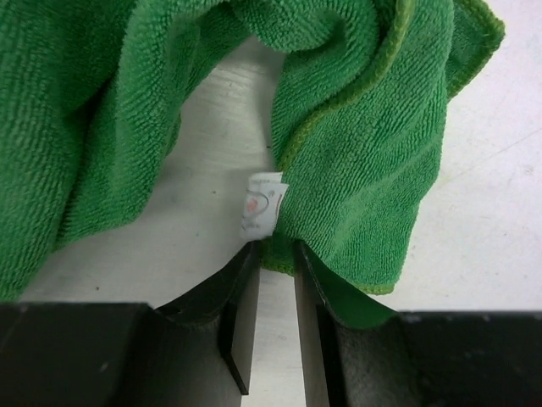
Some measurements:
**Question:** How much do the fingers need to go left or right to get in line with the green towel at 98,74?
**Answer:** 4.1 centimetres to the left

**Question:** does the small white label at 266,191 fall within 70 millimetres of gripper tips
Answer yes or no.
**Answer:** yes

